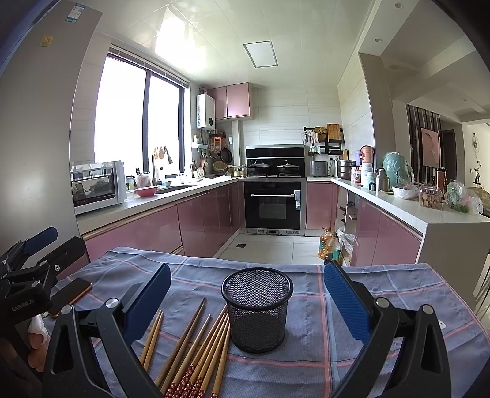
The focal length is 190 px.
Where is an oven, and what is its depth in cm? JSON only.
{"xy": [274, 203], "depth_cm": 243.6}
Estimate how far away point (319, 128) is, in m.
2.472
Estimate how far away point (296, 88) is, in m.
2.439
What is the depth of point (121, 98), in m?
1.216
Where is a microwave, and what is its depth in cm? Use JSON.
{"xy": [97, 184], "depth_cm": 74.3}
